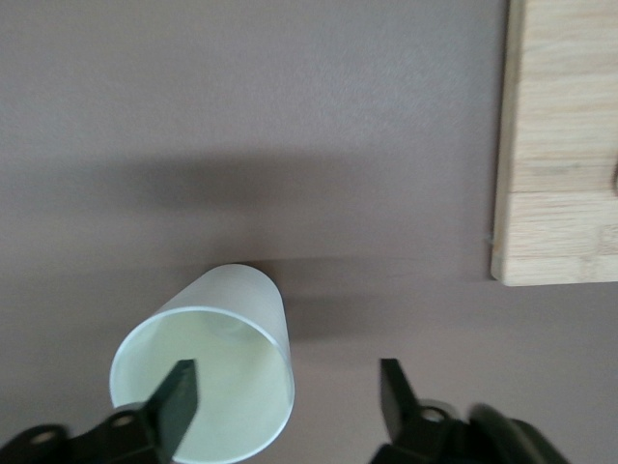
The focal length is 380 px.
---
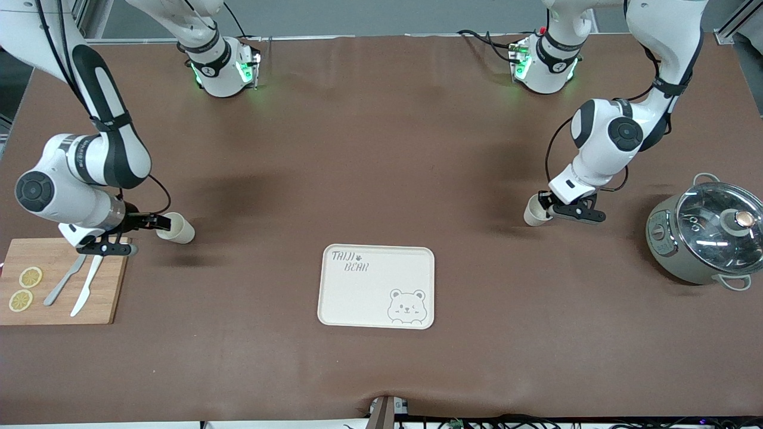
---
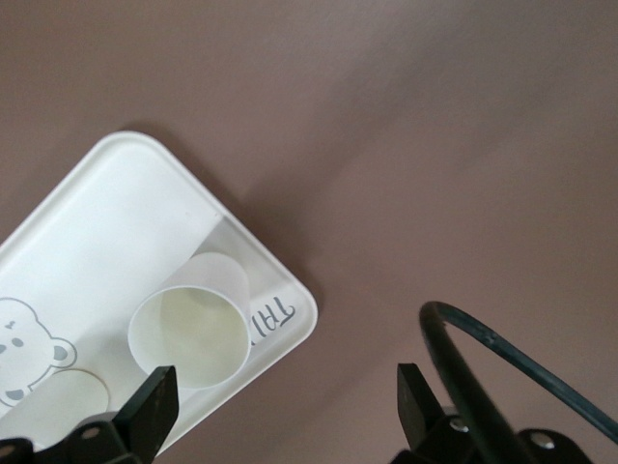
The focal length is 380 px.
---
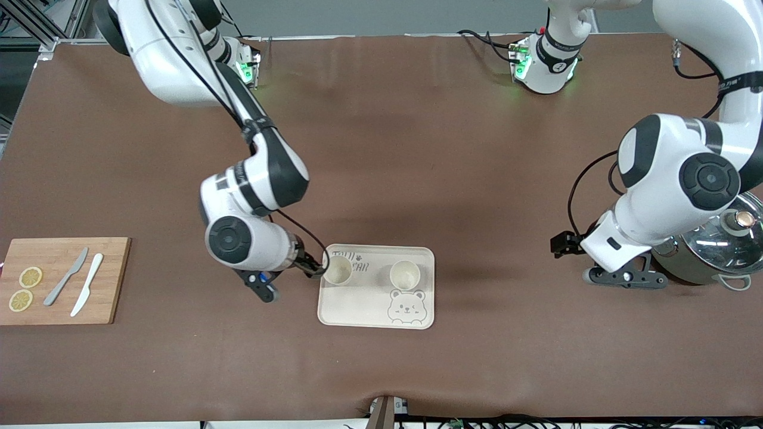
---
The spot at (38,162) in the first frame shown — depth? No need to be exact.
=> About 21 centimetres
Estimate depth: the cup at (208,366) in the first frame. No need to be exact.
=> About 20 centimetres
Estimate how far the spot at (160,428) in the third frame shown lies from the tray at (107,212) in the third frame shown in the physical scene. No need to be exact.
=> About 20 centimetres
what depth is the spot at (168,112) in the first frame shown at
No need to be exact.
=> About 20 centimetres
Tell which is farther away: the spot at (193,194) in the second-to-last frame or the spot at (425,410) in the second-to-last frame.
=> The spot at (193,194) in the second-to-last frame
